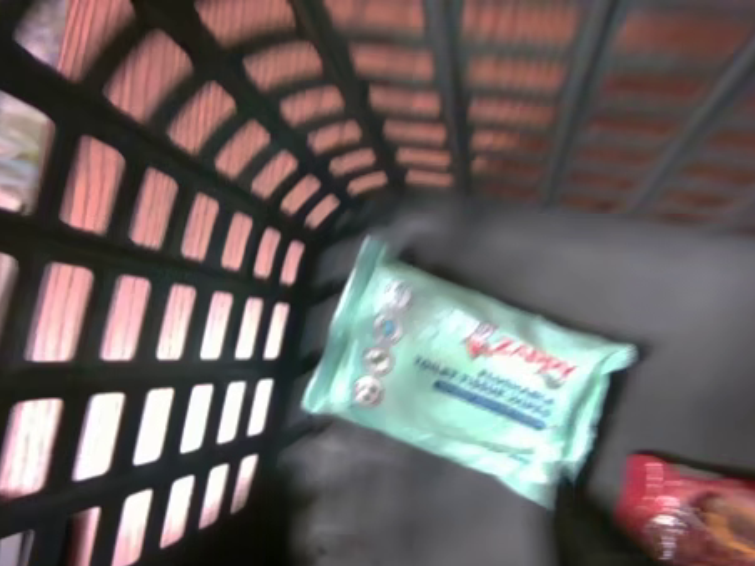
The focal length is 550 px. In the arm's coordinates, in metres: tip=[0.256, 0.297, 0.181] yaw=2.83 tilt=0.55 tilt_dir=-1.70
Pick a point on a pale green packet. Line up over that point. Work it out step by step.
Pale green packet: at (448, 369)
Where the gripper would land: (451, 406)
Offset right in the image: about -0.001 m
Offset up in the image: about 0.016 m
Image right, in the arm's axes = (cos(yaw), sin(yaw)) = (cos(2.83), sin(2.83)) = (-0.952, 0.307)
Image up, in the arm's axes = (-sin(yaw), cos(yaw)) = (-0.307, -0.952)
Move = offset right * image right + offset up * image up = -0.001 * (-0.952, 0.307) + 0.016 * (-0.307, -0.952) = (-0.004, -0.016) m
Target = tip + move = (0.256, 0.297) + (-0.004, -0.016) = (0.252, 0.281) m
Distance to move = sqrt((-0.004)^2 + (-0.016)^2) = 0.016 m
Already lined up (within 0.02 m)? 0.016 < 0.02, so yes
